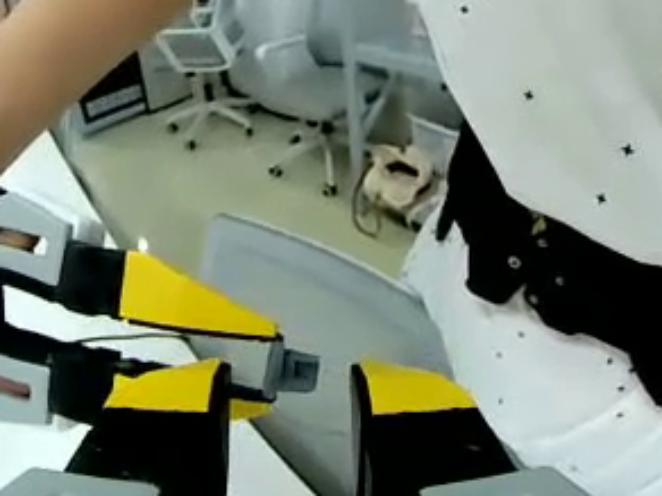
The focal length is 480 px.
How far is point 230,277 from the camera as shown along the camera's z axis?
0.45 m

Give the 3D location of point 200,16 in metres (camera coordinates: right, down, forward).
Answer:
(-0.713, -1.266, 2.349)

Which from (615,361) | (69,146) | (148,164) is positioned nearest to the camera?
(615,361)

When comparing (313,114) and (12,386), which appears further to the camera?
(313,114)

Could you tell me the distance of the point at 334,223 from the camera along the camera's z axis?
179.4 cm

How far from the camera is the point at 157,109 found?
2.88 metres

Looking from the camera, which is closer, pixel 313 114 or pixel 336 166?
pixel 313 114

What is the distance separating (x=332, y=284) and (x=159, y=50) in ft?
9.24

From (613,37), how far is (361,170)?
169.5 centimetres

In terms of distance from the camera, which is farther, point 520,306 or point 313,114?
point 313,114

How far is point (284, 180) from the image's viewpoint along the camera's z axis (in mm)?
2055

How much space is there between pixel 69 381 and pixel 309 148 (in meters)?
2.08

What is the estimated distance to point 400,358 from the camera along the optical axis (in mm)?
362

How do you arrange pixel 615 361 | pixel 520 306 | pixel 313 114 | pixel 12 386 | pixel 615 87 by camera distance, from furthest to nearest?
pixel 313 114, pixel 520 306, pixel 615 361, pixel 12 386, pixel 615 87

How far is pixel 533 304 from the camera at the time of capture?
0.18m

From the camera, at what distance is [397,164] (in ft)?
5.44

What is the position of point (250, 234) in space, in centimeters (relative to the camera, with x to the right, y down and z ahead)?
(-7.4, -1.2, 43.8)

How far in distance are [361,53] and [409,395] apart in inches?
61.12

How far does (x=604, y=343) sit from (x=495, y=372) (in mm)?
63

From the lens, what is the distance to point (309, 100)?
1882 millimetres

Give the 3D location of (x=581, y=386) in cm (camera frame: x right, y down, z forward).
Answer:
(10.3, 6.1, 17.4)

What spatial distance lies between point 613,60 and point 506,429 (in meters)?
0.17

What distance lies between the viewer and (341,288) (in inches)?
15.55
